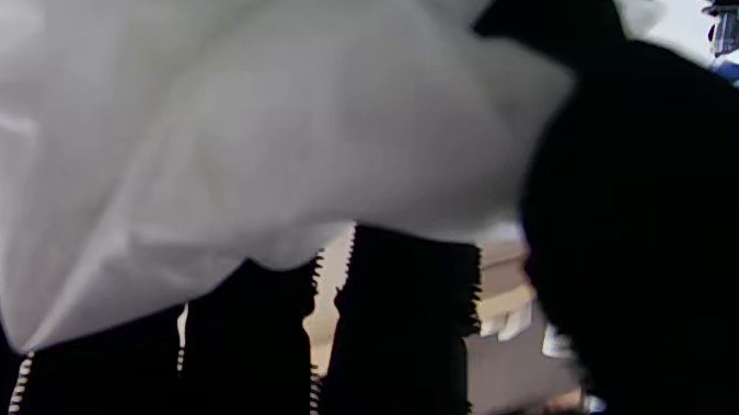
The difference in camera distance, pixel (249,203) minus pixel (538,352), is -0.85 m.
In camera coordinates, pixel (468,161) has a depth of 0.08 m.
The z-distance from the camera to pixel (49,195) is 0.07 m.
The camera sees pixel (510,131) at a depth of 0.08 m.
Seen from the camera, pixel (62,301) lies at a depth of 0.07 m.
